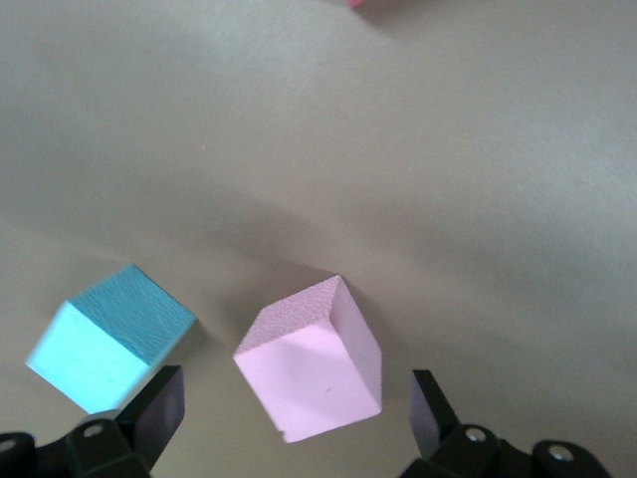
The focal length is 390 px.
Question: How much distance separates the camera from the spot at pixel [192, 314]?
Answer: ~27.5 cm

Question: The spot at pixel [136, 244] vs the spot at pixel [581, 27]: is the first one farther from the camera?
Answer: yes

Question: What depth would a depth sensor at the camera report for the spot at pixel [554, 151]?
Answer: ~20.9 cm

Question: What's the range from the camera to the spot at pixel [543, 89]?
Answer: ~20.1 cm

